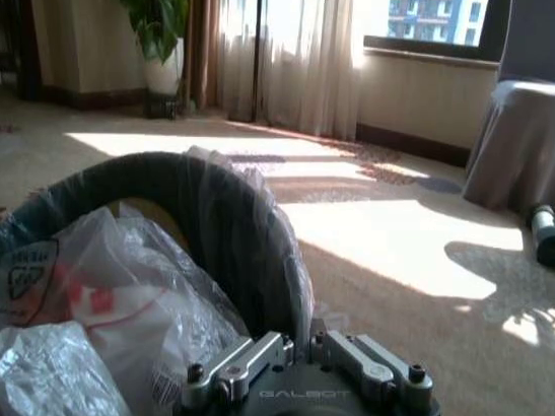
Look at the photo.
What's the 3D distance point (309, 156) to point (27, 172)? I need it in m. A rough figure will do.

About 1.4 m.

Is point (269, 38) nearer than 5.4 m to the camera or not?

Yes.

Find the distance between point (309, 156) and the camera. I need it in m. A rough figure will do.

About 2.0 m.

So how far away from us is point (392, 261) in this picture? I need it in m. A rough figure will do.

About 1.1 m.

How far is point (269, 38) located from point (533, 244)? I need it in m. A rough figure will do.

About 2.1 m.

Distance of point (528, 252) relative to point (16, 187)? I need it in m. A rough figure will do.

About 2.0 m.

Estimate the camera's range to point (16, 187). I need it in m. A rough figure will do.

About 1.3 m.

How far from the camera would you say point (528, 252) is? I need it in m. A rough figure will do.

About 1.2 m.

